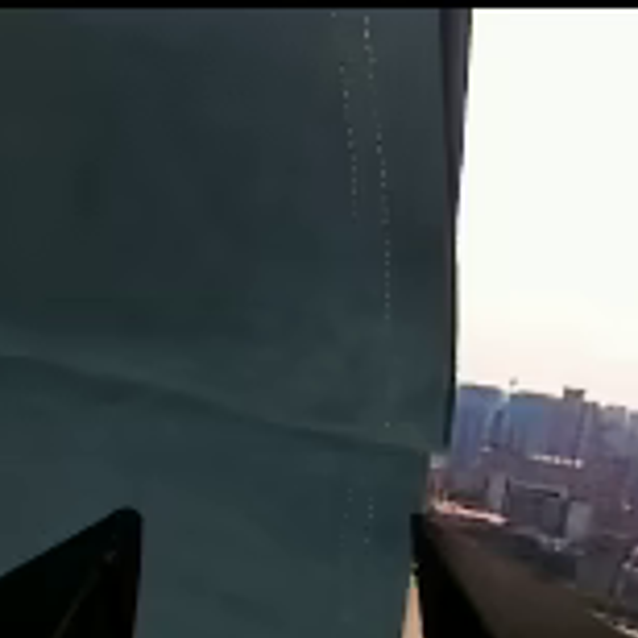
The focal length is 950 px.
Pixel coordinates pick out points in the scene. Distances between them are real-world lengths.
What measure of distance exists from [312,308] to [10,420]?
103mm

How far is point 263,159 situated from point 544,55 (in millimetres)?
65

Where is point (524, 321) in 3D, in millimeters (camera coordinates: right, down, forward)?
(49, 1, 234)

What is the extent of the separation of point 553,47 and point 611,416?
9.4 centimetres

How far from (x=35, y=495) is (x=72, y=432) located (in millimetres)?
31

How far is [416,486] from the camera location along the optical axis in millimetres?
262

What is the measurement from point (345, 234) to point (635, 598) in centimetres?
13.4

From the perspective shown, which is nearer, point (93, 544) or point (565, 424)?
point (93, 544)

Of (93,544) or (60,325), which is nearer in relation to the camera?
(93,544)

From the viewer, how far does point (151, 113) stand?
0.736 feet

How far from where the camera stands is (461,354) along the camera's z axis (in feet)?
0.794

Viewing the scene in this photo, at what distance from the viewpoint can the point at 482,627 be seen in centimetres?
12.3

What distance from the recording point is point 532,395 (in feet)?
0.802

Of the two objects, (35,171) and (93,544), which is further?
(35,171)

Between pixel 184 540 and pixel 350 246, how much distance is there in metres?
0.112

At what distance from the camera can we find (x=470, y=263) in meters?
0.229

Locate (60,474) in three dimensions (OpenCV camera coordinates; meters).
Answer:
(-0.079, 0.047, 0.282)

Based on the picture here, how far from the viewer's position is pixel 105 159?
9.14 inches

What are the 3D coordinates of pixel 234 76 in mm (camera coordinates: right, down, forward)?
(-19, -54, 217)

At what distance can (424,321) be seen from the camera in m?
0.238

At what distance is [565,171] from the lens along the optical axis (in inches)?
8.41
